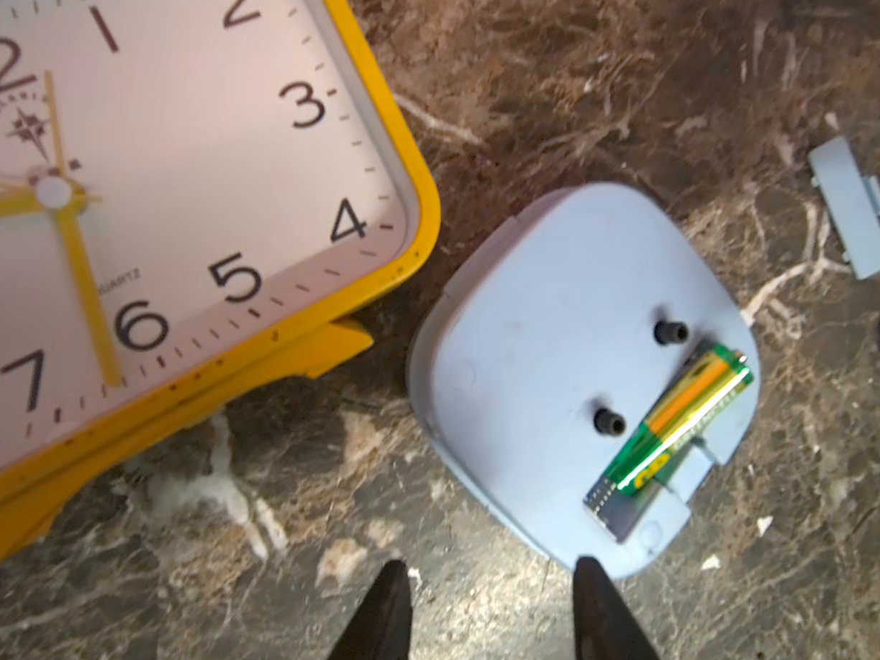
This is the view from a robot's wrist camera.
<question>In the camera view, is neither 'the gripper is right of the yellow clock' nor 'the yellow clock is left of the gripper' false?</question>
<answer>yes</answer>
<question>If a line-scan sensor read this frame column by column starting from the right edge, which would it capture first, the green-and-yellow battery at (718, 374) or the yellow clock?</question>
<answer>the green-and-yellow battery</answer>
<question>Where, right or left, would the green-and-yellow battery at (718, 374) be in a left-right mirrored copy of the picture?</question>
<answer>left</answer>
